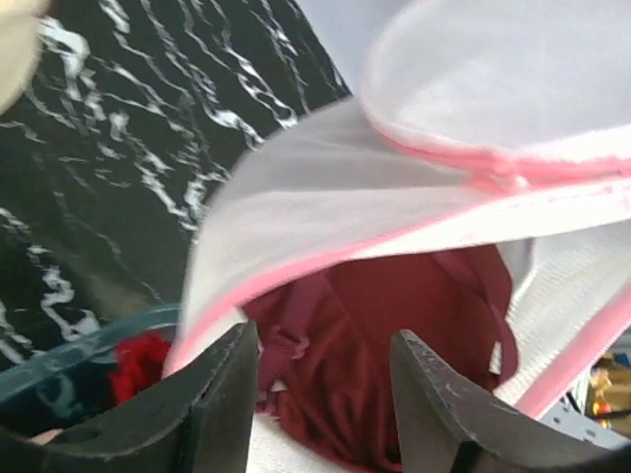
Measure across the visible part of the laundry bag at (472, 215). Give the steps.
Real size ≈ 13.2 cm
Endpoints: (360, 93), (600, 353)
Size in pixels = sqrt((600 - 360)^2 + (353 - 93)^2) = 354 px
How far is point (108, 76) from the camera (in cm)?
39.4
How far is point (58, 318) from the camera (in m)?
0.347
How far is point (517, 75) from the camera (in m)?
0.192
